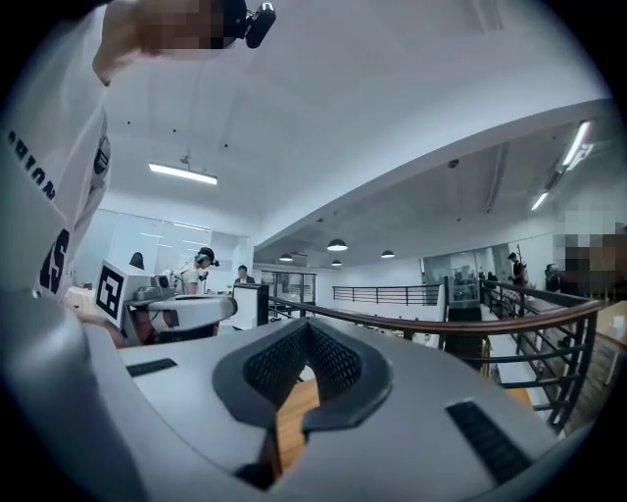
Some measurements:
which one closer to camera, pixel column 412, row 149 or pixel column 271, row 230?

pixel column 412, row 149

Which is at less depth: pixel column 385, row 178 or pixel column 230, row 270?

pixel column 385, row 178

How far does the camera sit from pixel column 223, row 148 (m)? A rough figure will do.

2.4m

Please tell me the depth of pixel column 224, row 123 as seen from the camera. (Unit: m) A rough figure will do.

1.9m

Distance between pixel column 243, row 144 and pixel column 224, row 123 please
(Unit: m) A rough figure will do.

0.6m

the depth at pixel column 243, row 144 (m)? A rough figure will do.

2.4m

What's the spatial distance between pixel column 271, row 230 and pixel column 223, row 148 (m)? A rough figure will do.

2.0m

